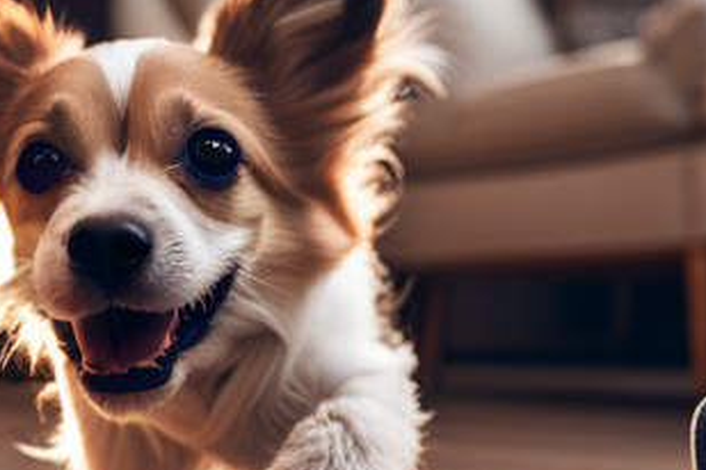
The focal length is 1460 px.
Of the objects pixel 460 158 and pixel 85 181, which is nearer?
pixel 85 181

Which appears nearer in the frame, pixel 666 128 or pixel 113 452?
pixel 113 452

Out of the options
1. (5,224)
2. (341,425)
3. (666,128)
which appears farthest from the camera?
(666,128)

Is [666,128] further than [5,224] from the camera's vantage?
Yes

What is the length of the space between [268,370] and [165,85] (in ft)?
0.85

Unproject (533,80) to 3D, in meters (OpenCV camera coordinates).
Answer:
(0.37, -0.32, 3.03)

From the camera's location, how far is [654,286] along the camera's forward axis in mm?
3985

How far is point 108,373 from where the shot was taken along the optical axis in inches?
43.5

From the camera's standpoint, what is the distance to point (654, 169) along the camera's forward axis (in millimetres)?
2864

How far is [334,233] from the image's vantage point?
129 centimetres

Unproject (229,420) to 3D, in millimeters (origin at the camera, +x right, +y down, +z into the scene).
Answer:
(-105, 159, 1240)

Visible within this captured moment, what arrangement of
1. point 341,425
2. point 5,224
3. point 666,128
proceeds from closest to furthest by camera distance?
point 341,425 < point 5,224 < point 666,128

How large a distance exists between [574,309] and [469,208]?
3.25ft

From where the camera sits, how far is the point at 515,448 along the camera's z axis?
2181 millimetres

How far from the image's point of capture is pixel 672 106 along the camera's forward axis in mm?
2819

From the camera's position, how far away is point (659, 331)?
3998 mm

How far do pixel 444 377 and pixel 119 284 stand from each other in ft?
9.28

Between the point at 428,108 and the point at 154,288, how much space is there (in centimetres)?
223

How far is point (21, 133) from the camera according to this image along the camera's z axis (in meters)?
1.21

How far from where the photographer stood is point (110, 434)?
4.22 feet

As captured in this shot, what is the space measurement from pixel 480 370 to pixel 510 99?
1256 millimetres

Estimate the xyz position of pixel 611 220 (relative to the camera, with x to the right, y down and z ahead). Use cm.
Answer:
(51, -3, 294)

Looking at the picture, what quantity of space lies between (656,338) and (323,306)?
2.85m
